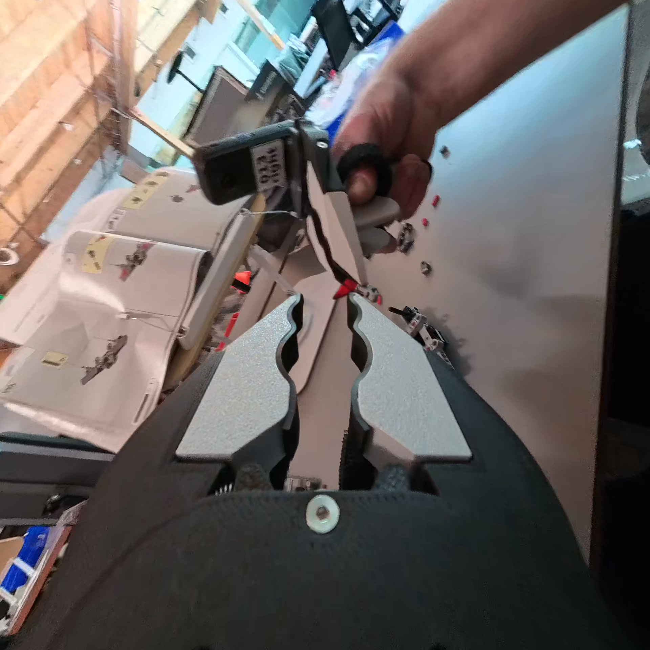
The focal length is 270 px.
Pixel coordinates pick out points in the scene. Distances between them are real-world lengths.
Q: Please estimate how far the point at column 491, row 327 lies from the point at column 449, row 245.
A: 11.9 centimetres
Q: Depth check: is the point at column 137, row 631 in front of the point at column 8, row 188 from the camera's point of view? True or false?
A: True
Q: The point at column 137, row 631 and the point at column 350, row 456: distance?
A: 25.9 centimetres
